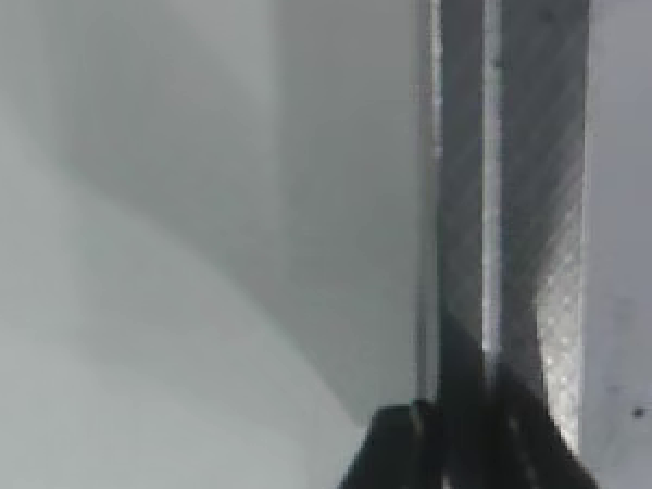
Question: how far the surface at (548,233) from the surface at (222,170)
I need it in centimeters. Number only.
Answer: 4.2

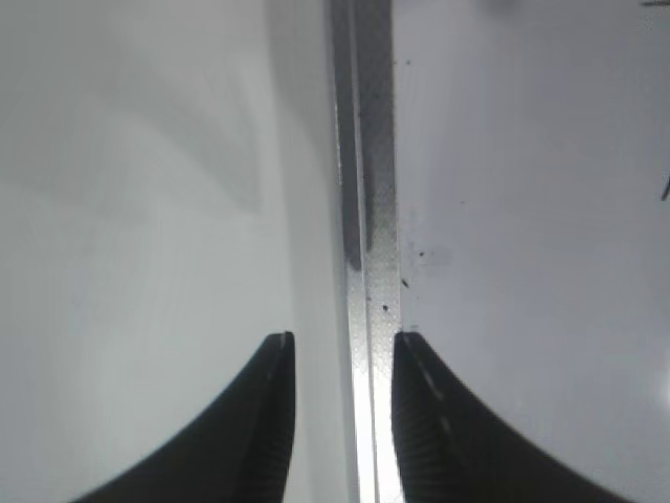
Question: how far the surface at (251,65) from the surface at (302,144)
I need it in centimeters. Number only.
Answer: 2.9

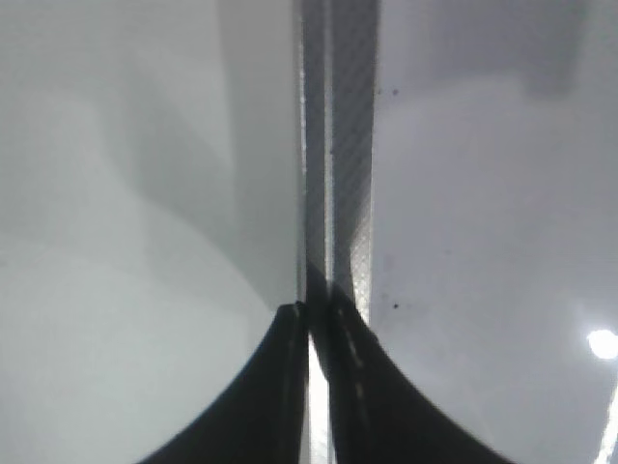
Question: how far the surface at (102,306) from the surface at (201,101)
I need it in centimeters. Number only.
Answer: 6.7

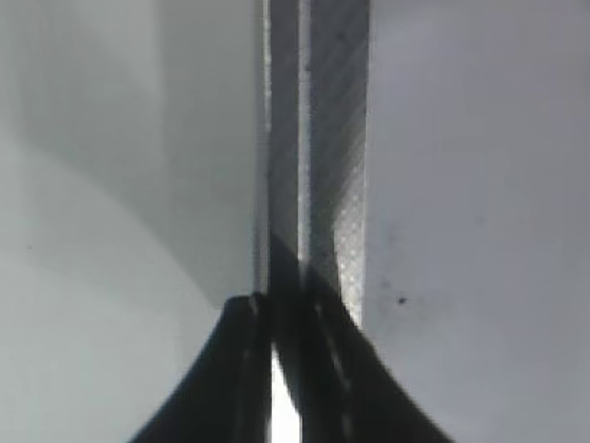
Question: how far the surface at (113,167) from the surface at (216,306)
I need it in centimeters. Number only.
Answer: 3.5

